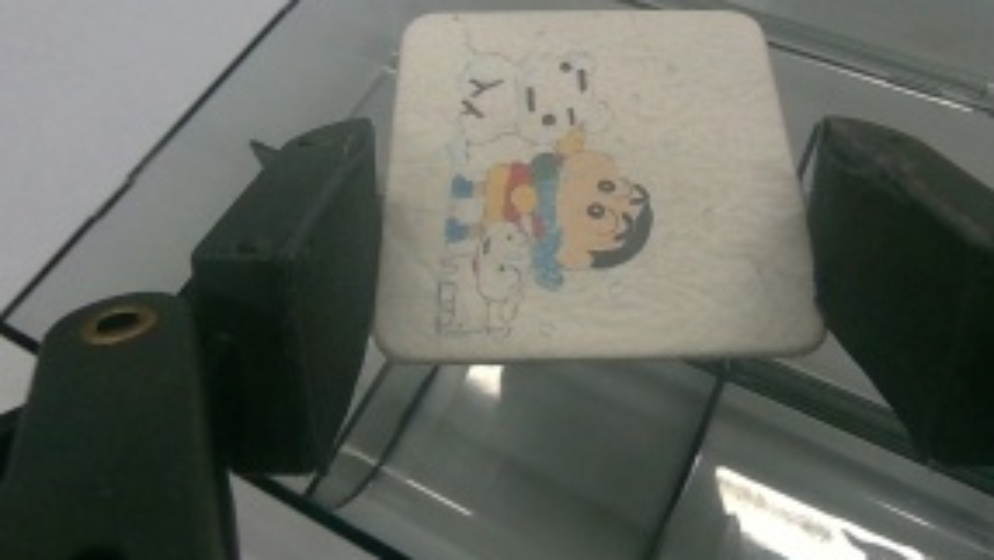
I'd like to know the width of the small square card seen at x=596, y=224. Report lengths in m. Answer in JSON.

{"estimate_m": 0.051}

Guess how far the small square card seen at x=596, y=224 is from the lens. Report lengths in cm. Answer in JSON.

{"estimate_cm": 9.2}

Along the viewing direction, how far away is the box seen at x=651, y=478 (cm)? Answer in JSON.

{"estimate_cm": 15.5}

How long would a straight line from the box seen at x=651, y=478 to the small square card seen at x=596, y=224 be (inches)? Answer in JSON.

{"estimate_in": 3.4}

